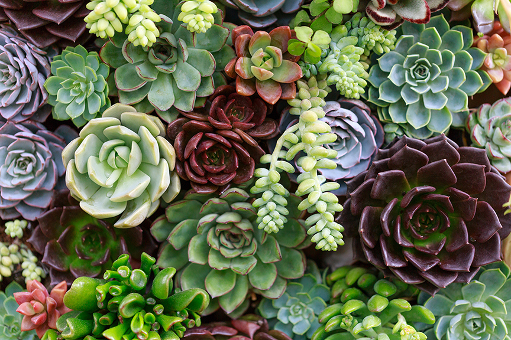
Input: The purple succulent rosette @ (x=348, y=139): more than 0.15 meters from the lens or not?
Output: Yes.
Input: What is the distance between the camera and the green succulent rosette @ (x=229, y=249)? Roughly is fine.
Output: Estimated at 0.38 meters.
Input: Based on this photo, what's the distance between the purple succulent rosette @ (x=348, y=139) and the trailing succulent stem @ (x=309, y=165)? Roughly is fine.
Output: The distance is about 0.06 meters.
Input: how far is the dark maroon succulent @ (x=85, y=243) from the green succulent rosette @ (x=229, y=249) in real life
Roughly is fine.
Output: Roughly 0.11 meters.
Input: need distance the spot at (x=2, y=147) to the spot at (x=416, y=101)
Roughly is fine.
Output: It's about 0.32 meters.
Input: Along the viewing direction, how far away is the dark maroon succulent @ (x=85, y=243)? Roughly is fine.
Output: 0.39 meters.
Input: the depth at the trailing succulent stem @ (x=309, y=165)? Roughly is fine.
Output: Looks like 0.33 meters.
